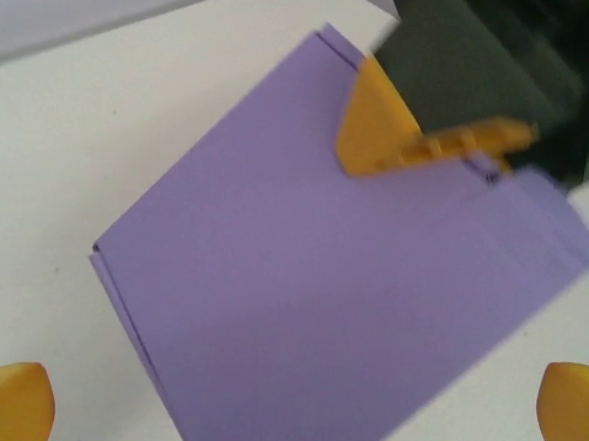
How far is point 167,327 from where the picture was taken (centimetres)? 18.0
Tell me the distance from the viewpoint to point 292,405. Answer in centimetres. 15.7
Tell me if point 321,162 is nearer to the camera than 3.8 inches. No
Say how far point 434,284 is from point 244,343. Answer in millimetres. 67
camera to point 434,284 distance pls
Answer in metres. 0.146
